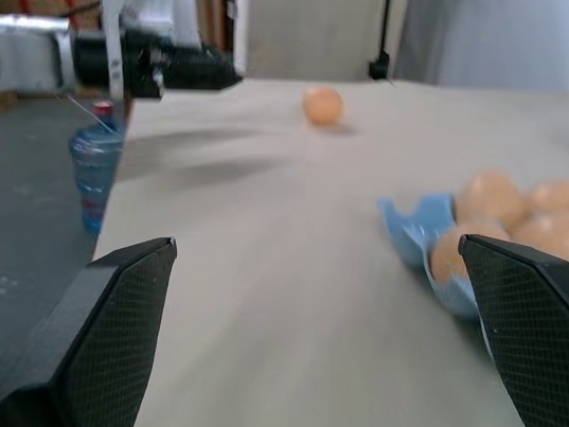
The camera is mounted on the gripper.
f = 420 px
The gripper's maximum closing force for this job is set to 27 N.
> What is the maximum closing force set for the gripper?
27 N
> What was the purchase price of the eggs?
The price of the eggs cannot be determined from the photo.
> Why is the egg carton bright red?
The egg carton is not red; it is blue.
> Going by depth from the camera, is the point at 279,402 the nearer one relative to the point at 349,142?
Yep
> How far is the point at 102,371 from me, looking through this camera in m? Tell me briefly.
The point at 102,371 sits about 0.065 m away.
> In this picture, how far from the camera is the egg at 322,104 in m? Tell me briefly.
About 0.481 m.
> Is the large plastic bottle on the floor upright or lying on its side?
Upright
